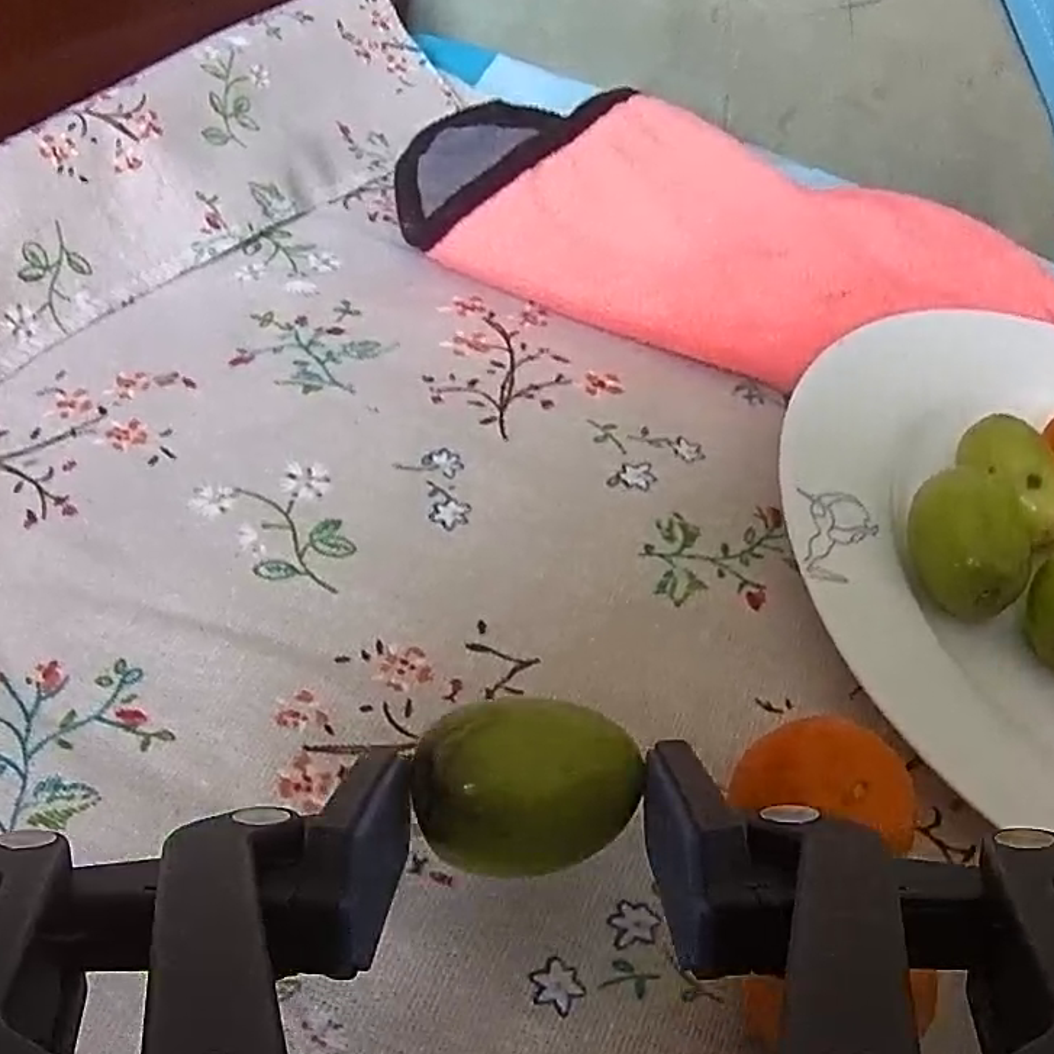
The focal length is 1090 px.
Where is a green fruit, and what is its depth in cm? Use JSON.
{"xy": [521, 786], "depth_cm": 13.5}
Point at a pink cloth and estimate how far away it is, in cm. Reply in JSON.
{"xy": [650, 229], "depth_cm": 29.5}
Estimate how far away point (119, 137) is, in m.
0.281
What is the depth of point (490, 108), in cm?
35.2
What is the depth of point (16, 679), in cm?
18.9
